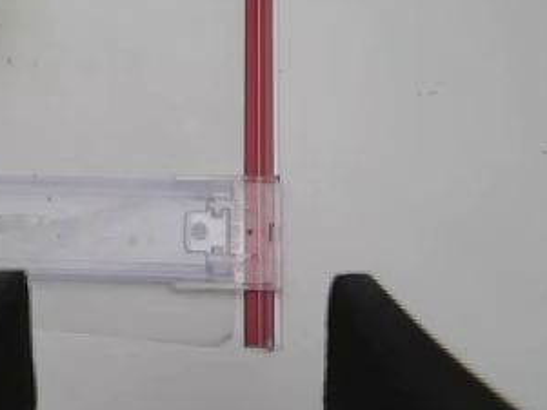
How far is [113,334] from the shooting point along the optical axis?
0.964 feet

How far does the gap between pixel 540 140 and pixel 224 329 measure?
0.125 m

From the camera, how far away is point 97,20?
312 mm

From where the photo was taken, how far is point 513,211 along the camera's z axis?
0.310 m

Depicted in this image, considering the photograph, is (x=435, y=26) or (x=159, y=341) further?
(x=435, y=26)

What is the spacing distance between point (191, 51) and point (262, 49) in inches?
1.00

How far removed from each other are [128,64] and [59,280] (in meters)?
0.079

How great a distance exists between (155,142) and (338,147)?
0.063 m

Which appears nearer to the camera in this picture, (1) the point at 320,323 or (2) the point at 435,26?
(1) the point at 320,323

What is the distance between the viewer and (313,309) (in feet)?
0.983

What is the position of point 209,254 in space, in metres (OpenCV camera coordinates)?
(-0.021, 0.017, 0.299)

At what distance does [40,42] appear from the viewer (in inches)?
12.16

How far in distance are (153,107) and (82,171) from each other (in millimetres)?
33

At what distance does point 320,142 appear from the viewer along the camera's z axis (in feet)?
1.016

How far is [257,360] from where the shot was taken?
29.6 centimetres

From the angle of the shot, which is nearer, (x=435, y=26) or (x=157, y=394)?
(x=157, y=394)

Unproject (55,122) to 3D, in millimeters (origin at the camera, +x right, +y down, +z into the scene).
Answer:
(-76, -28, 304)

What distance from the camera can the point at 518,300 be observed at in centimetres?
30.5

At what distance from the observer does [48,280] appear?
0.968 ft

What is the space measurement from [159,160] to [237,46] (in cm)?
5.0

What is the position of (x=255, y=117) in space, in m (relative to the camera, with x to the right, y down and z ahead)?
(-0.006, -0.031, 0.309)
